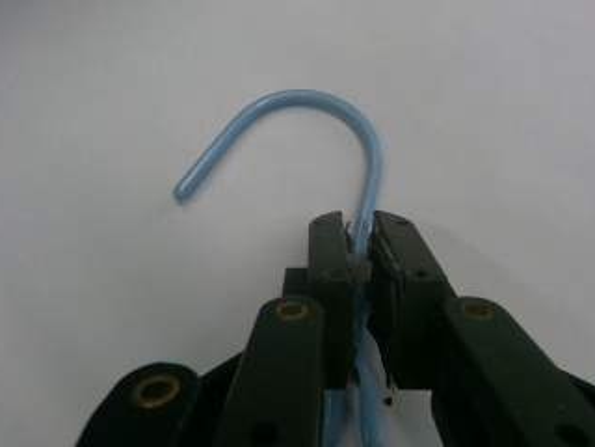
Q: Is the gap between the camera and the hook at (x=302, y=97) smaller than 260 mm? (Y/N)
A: Y.
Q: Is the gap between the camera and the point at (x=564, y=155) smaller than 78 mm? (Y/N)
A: N.
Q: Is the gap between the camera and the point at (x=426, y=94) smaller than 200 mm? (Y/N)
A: Y.
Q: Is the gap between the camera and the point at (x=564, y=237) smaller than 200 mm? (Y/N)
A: Y.
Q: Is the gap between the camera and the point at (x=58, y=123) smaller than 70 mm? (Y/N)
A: N.
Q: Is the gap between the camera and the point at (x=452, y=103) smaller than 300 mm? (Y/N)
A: Y.
